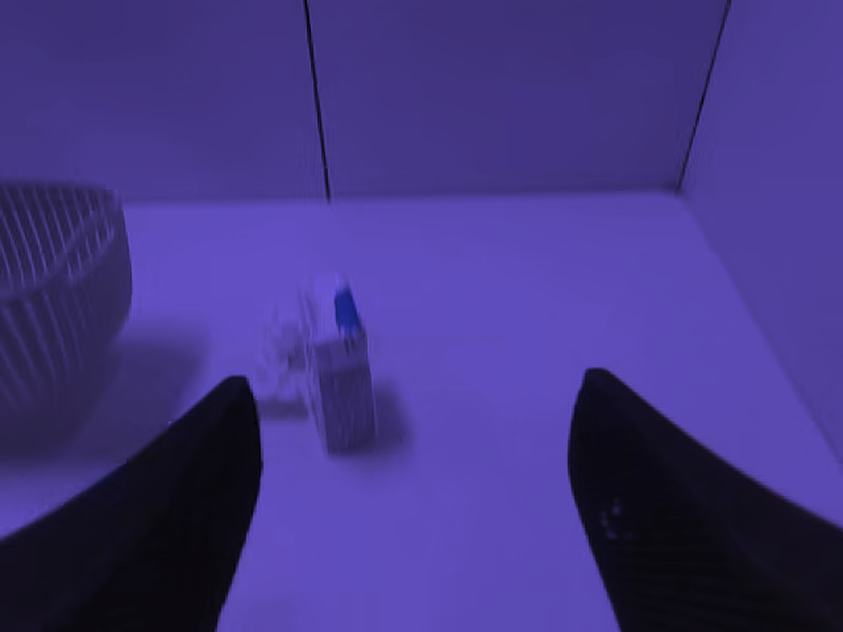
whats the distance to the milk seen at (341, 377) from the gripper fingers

It measures 298 mm.

